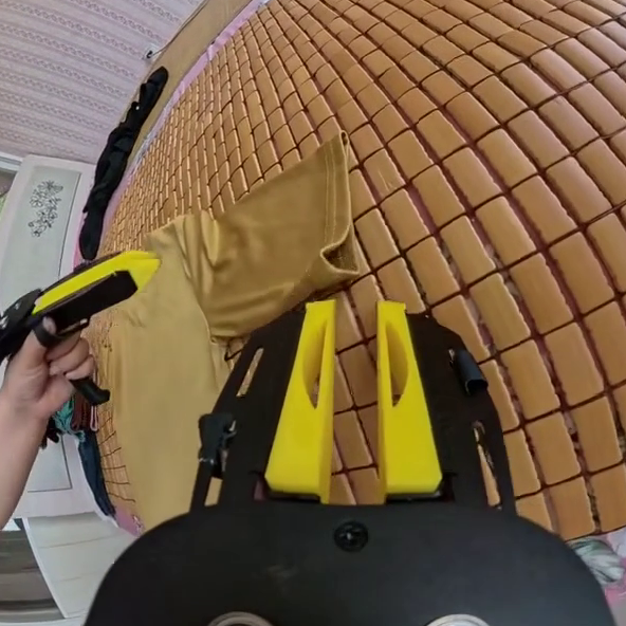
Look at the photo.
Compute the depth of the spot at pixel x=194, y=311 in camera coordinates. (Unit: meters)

0.353 meters.

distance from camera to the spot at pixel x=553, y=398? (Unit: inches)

4.5 inches.

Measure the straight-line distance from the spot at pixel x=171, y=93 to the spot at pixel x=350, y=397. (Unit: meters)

0.914 meters.

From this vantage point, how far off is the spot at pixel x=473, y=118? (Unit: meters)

0.149 meters.

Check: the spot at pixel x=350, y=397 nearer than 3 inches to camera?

No.

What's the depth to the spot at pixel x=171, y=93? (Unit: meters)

0.652 meters.

